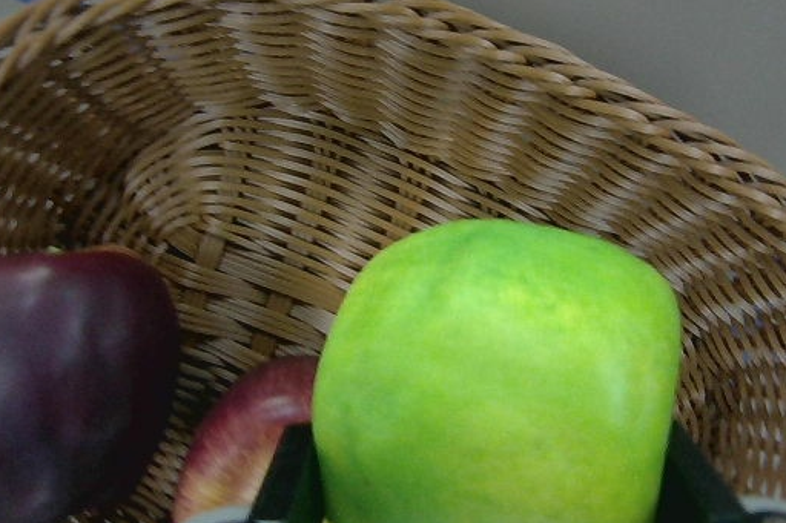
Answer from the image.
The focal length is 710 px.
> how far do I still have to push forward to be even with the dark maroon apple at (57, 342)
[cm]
4.0 centimeters
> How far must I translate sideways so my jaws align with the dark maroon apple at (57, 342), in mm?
115 millimeters to the left
